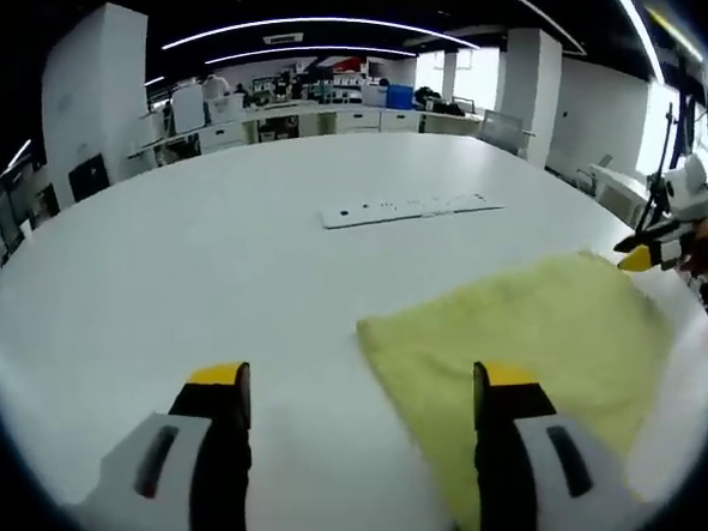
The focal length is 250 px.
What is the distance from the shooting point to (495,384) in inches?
3.24

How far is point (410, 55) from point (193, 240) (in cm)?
689.4

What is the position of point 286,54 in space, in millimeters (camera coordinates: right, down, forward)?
(-1557, -4776, 4116)

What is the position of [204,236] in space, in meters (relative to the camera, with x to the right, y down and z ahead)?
(-0.199, -0.037, 0.293)

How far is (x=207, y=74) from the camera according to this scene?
376.4 cm

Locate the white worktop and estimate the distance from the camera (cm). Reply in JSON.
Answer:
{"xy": [204, 253], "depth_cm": 26.5}

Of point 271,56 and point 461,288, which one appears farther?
point 271,56

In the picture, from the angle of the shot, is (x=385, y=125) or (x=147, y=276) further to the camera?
(x=385, y=125)

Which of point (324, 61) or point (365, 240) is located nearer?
point (365, 240)

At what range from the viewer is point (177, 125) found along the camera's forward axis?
1.44 meters

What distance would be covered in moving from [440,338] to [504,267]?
5.05 inches

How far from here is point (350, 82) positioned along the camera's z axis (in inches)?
181.05

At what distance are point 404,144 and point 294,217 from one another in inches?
19.36

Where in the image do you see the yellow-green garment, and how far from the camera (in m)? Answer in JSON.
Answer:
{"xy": [527, 337], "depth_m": 0.163}

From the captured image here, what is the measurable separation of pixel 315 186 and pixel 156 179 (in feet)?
1.82

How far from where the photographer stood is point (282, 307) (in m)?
0.20

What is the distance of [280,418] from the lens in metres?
0.13

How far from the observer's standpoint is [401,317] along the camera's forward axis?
19.2 centimetres

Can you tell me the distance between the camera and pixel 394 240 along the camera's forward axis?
0.28 metres
